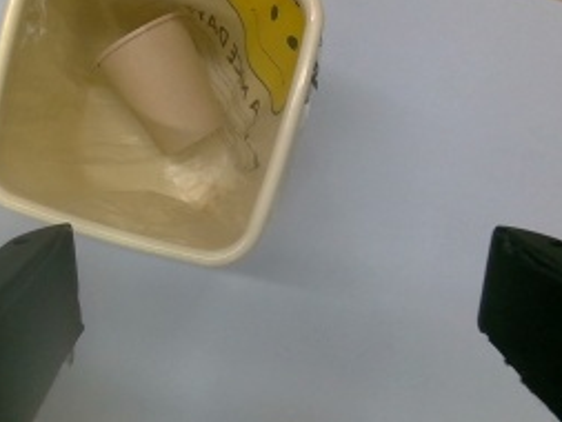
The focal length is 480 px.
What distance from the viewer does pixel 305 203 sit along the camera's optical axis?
399 mm

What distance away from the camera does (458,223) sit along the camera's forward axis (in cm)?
41.3

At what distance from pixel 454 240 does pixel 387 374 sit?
0.412ft

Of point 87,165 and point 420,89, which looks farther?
point 420,89

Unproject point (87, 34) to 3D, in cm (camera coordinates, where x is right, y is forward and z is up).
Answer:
(-13.8, 33.2, 12.6)

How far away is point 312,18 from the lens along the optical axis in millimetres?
242

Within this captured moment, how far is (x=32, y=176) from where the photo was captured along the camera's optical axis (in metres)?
0.273

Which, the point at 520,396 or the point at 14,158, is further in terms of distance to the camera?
the point at 520,396

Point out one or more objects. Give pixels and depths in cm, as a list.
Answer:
- bin [132, 218]: 27.3 cm
- paper cup [161, 76]: 31.6 cm

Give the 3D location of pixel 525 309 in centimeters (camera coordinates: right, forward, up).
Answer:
(4.2, 8.7, -1.7)

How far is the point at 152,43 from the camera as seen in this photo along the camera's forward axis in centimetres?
30.9

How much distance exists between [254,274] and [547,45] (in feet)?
0.975

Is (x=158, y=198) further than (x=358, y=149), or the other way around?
(x=358, y=149)

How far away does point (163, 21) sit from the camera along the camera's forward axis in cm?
30.9

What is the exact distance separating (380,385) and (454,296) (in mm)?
97

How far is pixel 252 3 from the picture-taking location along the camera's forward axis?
0.288 m

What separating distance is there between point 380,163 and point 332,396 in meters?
0.201

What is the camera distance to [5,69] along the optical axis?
0.783 ft
